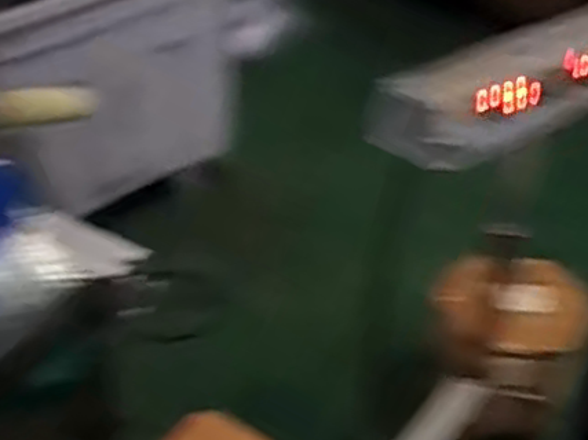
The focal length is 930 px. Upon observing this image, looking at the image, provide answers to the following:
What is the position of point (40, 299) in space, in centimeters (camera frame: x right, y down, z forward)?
(-19.7, 6.3, 76.7)

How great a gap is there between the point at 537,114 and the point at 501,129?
0.035 meters

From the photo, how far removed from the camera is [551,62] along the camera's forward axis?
73.9cm

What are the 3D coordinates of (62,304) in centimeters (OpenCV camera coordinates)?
(-18.4, 6.8, 78.2)

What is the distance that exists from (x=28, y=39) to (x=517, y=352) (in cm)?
102.6

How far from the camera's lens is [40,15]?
1.719m

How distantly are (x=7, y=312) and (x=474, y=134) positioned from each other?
1.270 ft

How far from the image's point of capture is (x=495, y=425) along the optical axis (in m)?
1.685

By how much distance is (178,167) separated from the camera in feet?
7.196

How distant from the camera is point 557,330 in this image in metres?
1.743

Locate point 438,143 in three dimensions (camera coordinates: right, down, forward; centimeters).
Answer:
(10.7, -5.6, 67.9)

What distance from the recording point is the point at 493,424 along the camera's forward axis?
5.528 ft

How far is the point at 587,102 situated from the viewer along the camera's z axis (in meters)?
0.730

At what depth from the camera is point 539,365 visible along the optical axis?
1659 millimetres

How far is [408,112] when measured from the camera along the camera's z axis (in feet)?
2.206
